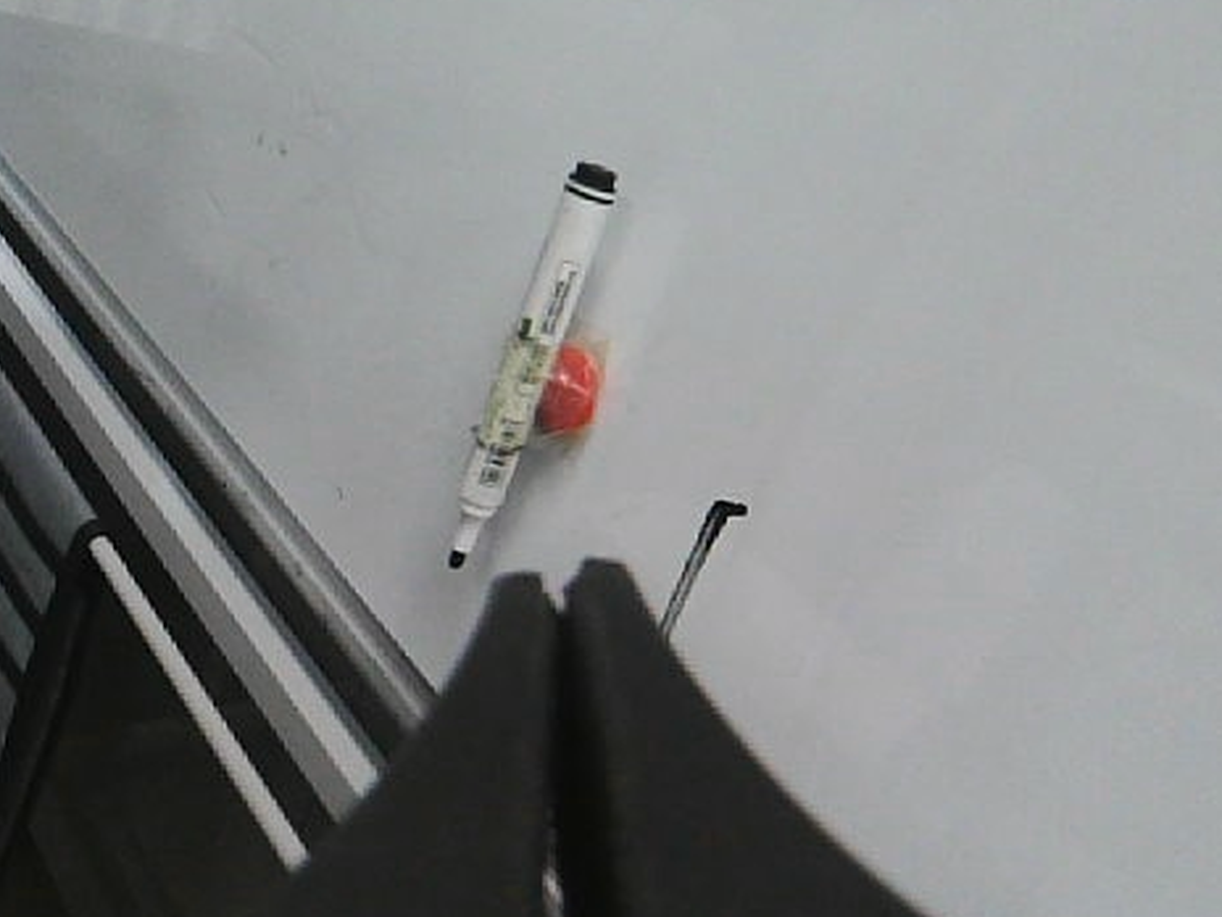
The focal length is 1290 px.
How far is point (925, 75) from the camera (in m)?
0.323
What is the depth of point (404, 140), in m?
0.469
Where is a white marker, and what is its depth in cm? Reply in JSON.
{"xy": [591, 193], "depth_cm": 38.2}
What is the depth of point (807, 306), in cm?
34.5
